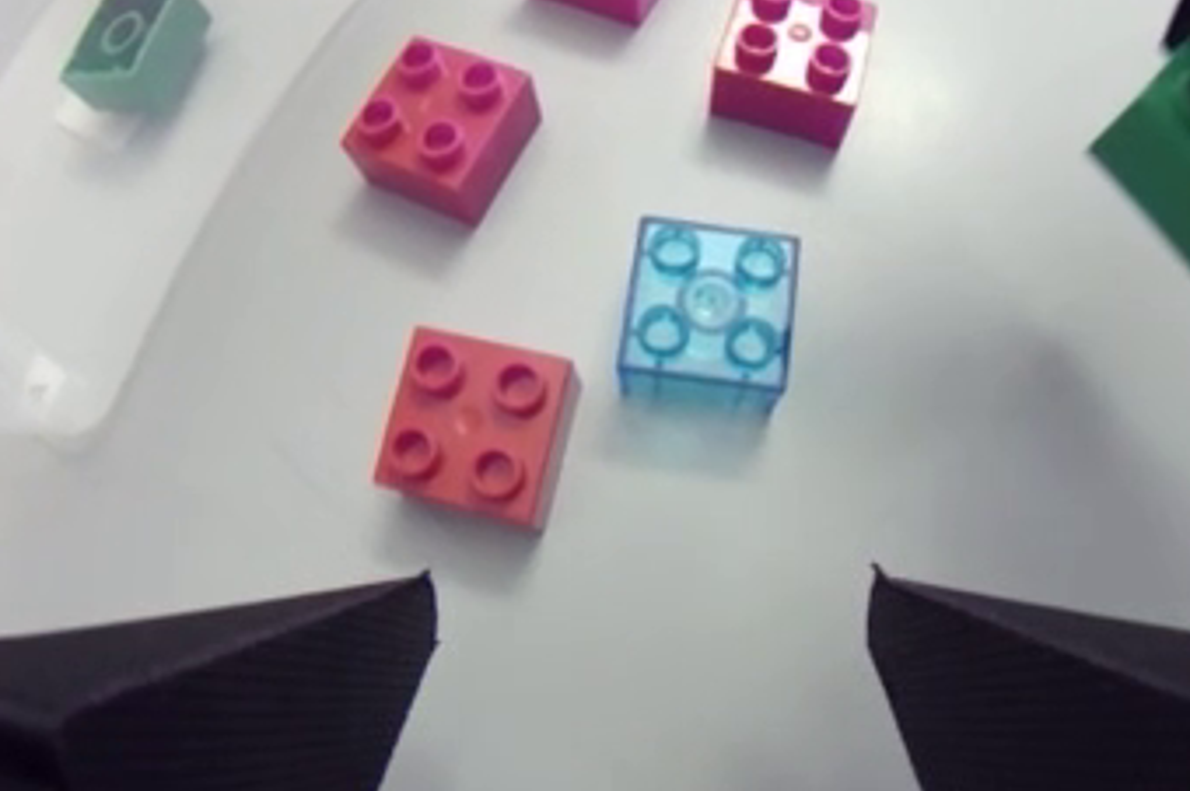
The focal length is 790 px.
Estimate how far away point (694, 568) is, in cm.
15.6
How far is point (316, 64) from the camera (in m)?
0.183
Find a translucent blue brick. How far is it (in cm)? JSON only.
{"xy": [719, 274], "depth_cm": 15.0}
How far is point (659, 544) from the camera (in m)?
0.157
